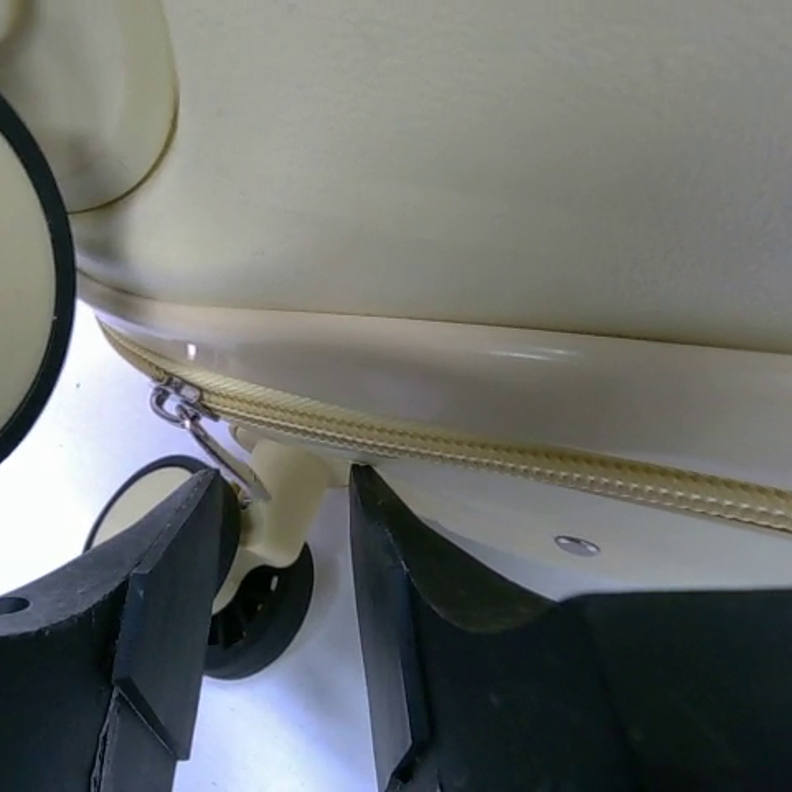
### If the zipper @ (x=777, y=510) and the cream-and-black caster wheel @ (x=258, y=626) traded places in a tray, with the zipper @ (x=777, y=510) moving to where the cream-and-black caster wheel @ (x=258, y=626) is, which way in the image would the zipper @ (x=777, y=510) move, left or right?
left

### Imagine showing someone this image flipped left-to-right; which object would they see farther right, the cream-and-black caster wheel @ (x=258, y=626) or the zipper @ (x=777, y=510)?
the cream-and-black caster wheel

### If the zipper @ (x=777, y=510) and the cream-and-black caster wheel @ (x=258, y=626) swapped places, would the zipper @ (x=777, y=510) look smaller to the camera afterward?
yes

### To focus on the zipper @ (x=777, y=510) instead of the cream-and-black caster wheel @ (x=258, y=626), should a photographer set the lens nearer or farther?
nearer

